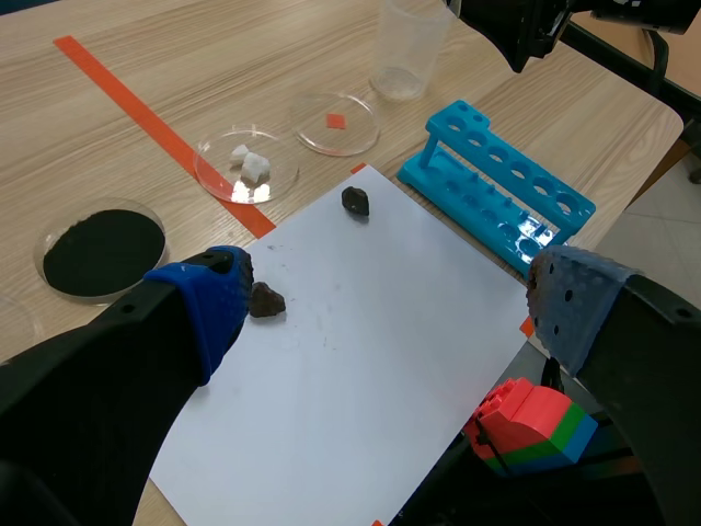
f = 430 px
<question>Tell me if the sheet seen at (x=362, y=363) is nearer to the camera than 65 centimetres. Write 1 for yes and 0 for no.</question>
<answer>1</answer>
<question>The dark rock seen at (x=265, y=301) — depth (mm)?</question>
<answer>The depth is 307 millimetres.</answer>
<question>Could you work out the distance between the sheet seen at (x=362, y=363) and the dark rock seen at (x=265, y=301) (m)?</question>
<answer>That's roughly 0.082 metres.</answer>
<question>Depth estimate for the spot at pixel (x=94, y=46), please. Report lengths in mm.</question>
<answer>449 millimetres.</answer>
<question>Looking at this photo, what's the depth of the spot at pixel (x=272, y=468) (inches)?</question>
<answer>About 10.5 inches.</answer>
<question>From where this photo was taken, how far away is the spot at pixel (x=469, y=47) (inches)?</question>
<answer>22.5 inches from the camera.</answer>
